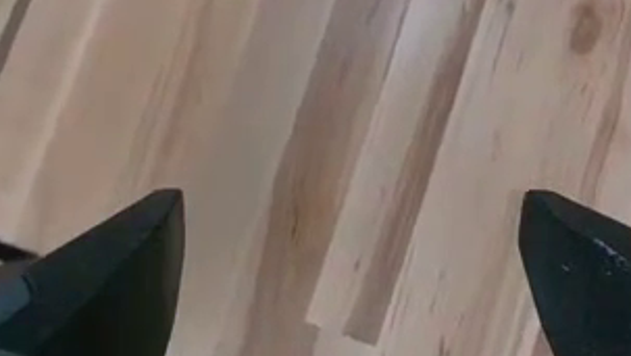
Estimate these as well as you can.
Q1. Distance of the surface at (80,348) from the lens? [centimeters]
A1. 6.9 cm

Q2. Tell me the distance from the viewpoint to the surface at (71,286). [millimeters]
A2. 73 mm

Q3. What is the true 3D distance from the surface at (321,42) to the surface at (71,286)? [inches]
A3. 13.8 in

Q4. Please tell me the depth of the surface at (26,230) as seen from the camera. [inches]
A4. 15.7 in

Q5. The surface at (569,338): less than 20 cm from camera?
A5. yes

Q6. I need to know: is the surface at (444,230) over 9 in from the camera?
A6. yes

